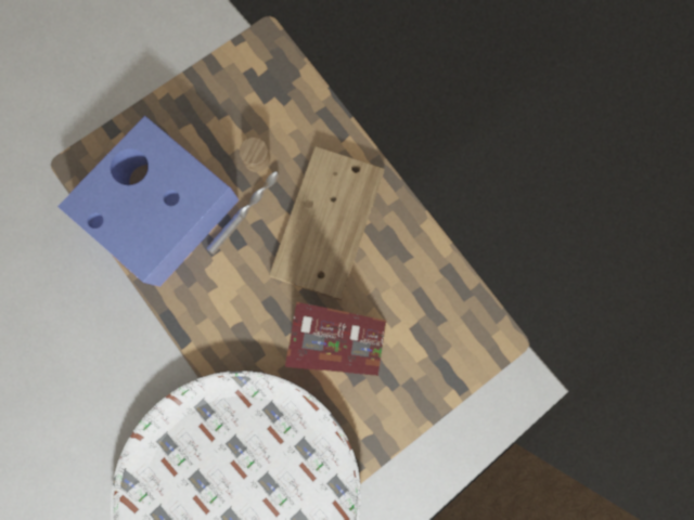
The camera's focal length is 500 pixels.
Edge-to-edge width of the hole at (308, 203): 11 mm
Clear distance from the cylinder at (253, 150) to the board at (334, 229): 48 mm
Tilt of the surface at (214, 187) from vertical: 90 deg
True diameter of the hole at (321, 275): 10 mm
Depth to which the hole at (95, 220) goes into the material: 10 mm
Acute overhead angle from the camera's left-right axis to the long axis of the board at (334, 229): 72 deg
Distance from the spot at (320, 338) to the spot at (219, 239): 176 mm
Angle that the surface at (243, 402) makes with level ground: 0 deg
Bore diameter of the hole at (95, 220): 18 mm
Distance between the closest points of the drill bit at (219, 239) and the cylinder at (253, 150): 12 mm
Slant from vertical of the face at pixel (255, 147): 90 deg
